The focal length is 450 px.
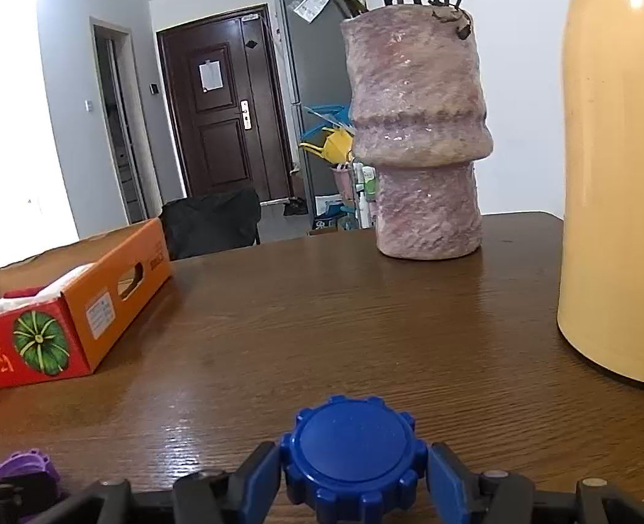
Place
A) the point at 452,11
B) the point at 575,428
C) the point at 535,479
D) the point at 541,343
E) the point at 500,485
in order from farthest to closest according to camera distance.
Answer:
the point at 452,11 > the point at 541,343 > the point at 575,428 > the point at 535,479 > the point at 500,485

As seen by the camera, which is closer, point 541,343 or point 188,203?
point 541,343

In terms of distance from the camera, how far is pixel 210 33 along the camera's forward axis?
4.18m

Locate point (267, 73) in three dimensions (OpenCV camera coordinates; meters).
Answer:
(-0.567, -1.940, 4.342)

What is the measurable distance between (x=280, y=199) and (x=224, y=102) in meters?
1.19

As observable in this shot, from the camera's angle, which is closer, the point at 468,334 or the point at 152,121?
the point at 468,334

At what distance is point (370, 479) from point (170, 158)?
4.72 m

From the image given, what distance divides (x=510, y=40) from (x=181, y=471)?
0.85m

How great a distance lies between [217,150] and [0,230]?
8.096 feet

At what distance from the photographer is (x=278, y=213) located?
409.8 cm

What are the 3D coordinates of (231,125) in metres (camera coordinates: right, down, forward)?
(-0.933, -1.427, 4.506)

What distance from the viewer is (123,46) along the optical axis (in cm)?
358.6

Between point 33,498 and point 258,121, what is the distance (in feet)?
15.25

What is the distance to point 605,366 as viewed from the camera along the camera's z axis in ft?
0.72

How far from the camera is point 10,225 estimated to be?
2.52 metres

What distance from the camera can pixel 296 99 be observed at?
284.8 cm

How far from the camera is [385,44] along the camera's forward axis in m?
0.36

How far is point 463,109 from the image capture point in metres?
0.37

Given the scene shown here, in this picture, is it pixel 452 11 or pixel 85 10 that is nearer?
pixel 452 11

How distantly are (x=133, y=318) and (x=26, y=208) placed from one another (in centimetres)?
276.5

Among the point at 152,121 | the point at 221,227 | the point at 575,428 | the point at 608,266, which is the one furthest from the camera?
the point at 152,121

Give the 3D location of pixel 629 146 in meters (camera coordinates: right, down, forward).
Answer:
(0.147, -0.064, 0.182)

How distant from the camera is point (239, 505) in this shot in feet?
0.29
